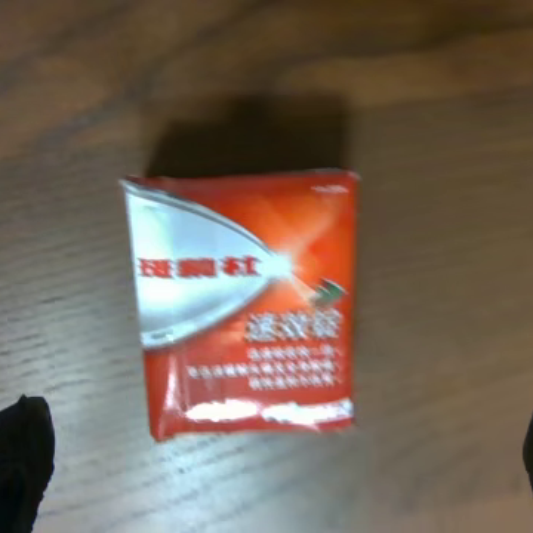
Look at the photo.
(1) how much to move the arm left or right and up or down so it lines up with the packet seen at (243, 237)
Solution: 1.3 centimetres left, 1.9 centimetres up.
(2) What's the forward offset of the packet from the fingertips along the tool axis?
Solution: Around 6.2 centimetres.
